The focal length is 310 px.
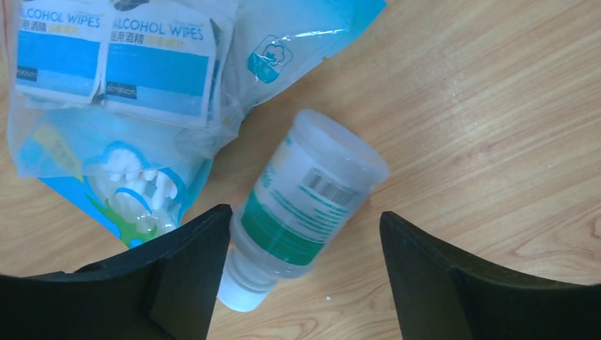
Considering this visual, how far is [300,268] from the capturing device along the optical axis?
0.14m

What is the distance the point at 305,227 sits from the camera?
125 mm

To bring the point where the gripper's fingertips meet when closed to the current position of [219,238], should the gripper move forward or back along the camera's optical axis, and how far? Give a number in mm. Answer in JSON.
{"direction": "back", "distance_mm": 22}

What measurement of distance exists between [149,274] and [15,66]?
0.431ft

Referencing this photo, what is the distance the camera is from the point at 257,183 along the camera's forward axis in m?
0.14

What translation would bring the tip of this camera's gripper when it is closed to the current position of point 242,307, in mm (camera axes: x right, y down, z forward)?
(-31, 47, 0)

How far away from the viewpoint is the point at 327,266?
182mm

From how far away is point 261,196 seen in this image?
0.13 metres

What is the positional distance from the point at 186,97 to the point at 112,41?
4.0 cm

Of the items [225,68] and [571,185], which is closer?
[225,68]

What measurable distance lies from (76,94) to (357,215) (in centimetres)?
14.3

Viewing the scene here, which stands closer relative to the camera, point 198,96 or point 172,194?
point 198,96

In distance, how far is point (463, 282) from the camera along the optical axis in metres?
0.07

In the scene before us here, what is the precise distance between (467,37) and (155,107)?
13.5 cm

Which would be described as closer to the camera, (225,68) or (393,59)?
(225,68)

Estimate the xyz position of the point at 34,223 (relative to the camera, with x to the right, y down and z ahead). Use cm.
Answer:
(-16.4, 3.0, 18.2)

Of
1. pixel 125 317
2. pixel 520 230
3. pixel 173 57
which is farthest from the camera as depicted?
pixel 520 230

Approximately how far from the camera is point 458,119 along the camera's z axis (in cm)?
14.6

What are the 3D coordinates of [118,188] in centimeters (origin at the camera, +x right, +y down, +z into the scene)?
(-9.3, 0.8, 15.0)

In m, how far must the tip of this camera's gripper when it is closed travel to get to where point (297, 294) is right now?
0.07

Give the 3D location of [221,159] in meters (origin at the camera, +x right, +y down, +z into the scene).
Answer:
(-0.044, -0.007, 0.160)

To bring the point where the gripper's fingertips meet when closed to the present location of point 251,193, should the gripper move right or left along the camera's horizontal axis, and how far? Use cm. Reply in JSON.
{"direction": "left", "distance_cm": 2.3}

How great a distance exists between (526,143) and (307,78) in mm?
111

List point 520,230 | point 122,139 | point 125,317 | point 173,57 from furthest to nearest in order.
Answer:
point 520,230, point 122,139, point 173,57, point 125,317

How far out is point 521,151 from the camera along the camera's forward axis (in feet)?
0.49

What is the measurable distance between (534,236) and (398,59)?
124 mm

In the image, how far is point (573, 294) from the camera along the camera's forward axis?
4.3 cm
